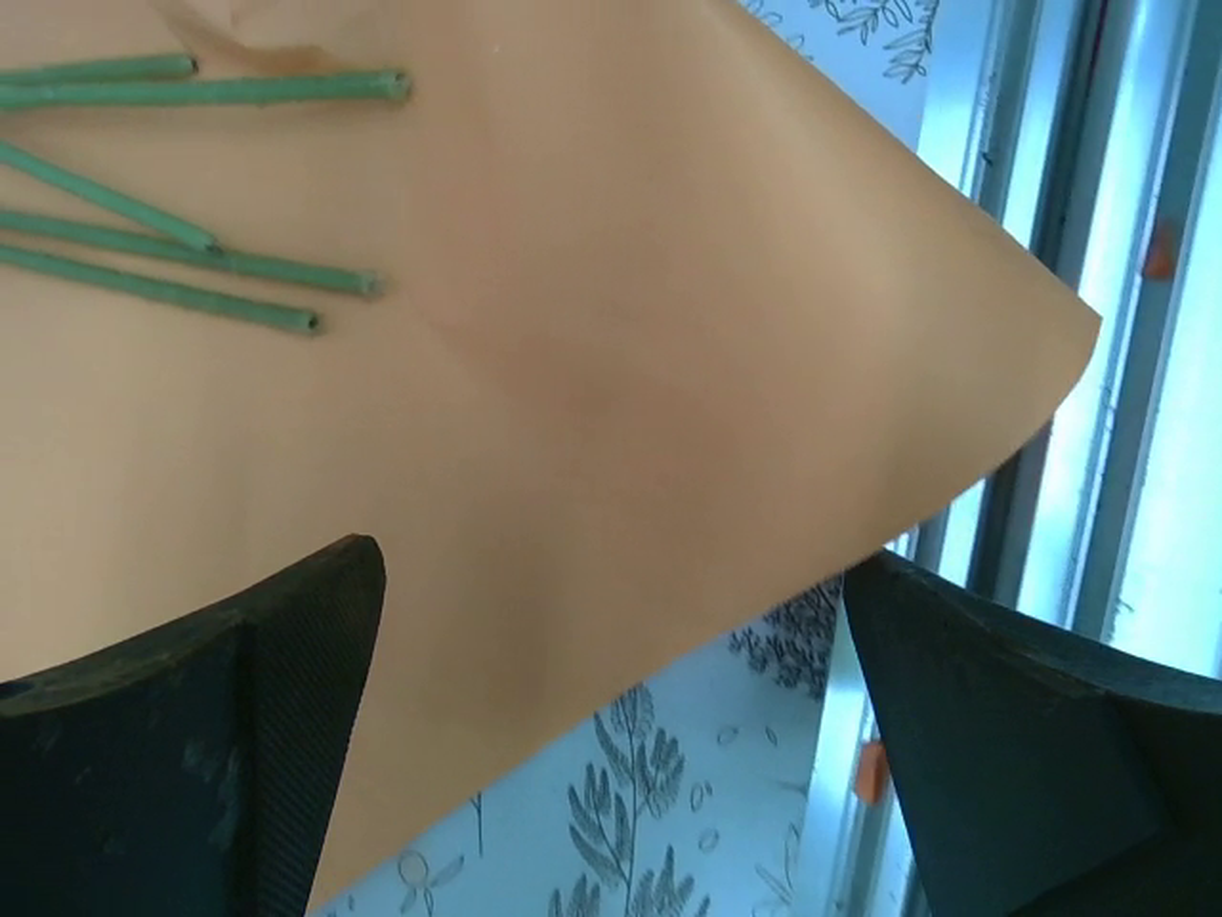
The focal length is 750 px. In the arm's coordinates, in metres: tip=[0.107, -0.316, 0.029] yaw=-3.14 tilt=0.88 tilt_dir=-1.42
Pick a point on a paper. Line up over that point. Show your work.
Paper: pixel (697, 342)
Where the gripper would land: (626, 543)
Gap right in the picture ≈ 0.017 m
Gap up in the picture ≈ 0.044 m
Picture right, in the arm's axes = (cos(yaw), sin(yaw)) = (cos(-3.14), sin(-3.14)) = (-1.000, -0.002)
Picture up, in the arm's axes = (-sin(yaw), cos(yaw)) = (0.002, -1.000)
Move = gap right × picture right + gap up × picture up = 0.017 × (-1.000, -0.002) + 0.044 × (0.002, -1.000) = (-0.017, -0.044) m
New position = tip + move = (0.107, -0.316) + (-0.017, -0.044) = (0.090, -0.360) m
Distance to move = √((-0.017)² + (-0.044)²) = 0.047 m
Lined up to begin with (within 0.02 m)? 0.047 ≥ 0.02, so no
